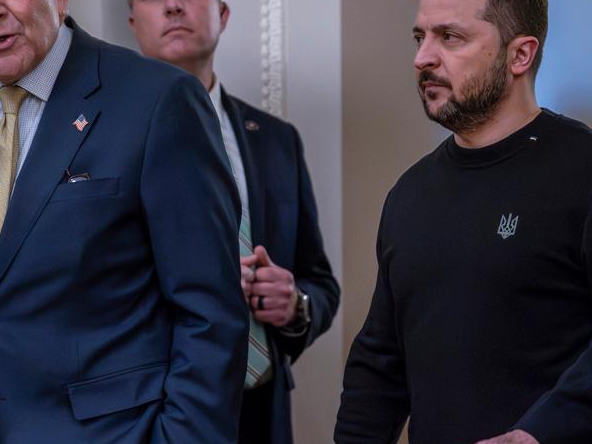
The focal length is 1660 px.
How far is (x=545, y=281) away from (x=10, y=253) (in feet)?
2.98

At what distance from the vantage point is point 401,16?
446cm

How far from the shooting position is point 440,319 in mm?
2947

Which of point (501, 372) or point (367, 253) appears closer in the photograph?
point (501, 372)

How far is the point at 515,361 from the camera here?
2875 millimetres

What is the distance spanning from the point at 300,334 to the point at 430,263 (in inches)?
30.1

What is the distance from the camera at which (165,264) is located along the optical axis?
275 centimetres

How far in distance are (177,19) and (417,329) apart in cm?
120

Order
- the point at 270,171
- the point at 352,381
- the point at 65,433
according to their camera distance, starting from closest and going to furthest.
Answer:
the point at 65,433, the point at 352,381, the point at 270,171

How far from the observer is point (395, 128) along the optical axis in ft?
14.6

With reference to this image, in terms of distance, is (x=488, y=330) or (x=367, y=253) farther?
(x=367, y=253)

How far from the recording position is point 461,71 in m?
3.14

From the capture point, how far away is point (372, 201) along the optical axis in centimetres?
442

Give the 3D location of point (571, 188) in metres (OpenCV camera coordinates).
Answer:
(0.49, -0.06, 2.94)

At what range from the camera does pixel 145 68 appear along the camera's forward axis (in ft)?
9.51

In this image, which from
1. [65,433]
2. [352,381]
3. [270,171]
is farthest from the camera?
[270,171]

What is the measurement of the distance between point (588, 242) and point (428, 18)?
0.61 meters

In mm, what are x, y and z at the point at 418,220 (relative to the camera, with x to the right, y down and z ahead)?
(226, -3, 3072)

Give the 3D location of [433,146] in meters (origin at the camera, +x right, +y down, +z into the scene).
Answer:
(0.38, -0.21, 4.56)

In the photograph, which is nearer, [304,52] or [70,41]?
[70,41]

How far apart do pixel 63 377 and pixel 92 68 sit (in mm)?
554

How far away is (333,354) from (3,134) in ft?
5.41

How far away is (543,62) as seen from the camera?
503 cm
